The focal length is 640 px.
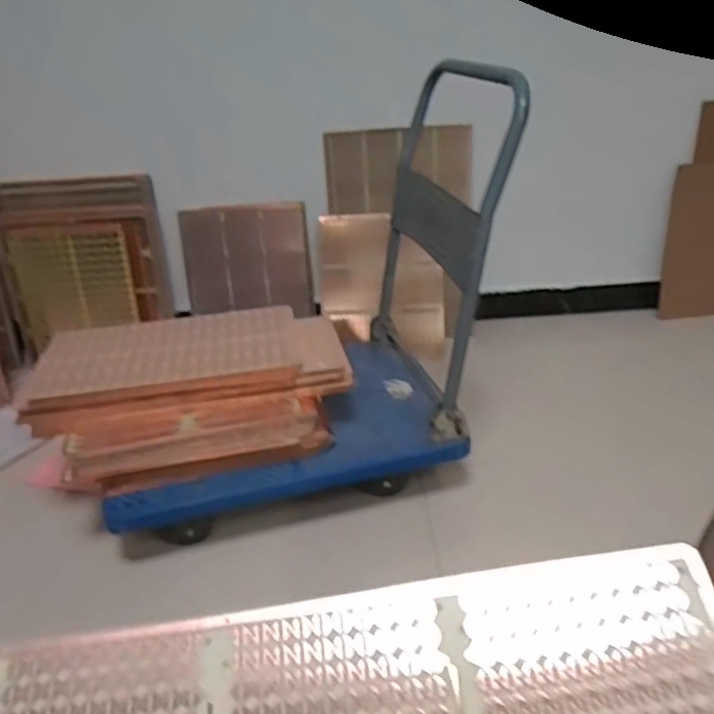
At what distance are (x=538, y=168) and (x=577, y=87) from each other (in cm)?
23.5

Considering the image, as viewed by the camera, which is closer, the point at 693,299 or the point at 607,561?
the point at 607,561

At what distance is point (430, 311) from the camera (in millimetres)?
1743

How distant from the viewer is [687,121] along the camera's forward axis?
1.73m

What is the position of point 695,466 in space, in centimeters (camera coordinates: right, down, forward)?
(108.7, 35.1, 204.5)

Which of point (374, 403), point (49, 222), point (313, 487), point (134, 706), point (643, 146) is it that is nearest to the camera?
point (134, 706)

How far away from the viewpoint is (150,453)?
43.03 inches

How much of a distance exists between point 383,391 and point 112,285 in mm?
799

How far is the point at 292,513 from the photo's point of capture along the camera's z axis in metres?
1.23

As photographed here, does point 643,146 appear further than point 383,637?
Yes

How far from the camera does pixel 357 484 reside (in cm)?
123.6

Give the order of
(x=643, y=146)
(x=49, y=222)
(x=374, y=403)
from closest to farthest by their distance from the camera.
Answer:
(x=374, y=403), (x=49, y=222), (x=643, y=146)

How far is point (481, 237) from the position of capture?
3.395ft

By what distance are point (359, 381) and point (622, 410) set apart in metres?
1.07

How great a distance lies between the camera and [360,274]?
181.0cm

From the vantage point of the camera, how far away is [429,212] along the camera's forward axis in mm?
1155

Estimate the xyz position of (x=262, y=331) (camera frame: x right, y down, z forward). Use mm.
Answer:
(-184, -49, 1235)

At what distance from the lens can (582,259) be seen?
189.5 cm

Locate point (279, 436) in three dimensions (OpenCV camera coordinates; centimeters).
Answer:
(-14.0, 14.4, 115.0)

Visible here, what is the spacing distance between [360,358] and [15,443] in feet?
2.69

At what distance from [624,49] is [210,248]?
125.9 cm

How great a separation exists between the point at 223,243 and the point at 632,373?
1.33 metres
